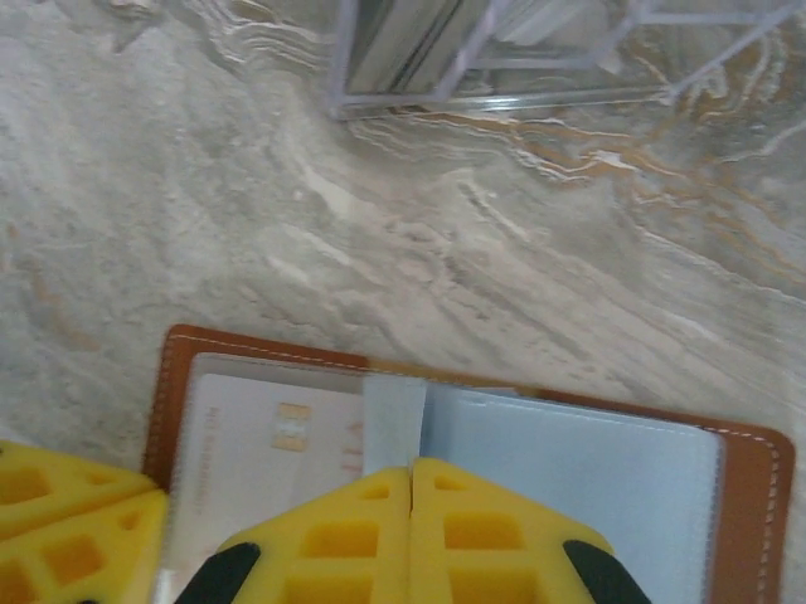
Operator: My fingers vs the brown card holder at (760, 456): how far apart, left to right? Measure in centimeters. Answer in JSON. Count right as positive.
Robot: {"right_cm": 8.5}
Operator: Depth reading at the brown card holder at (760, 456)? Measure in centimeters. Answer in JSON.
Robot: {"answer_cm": 11.8}
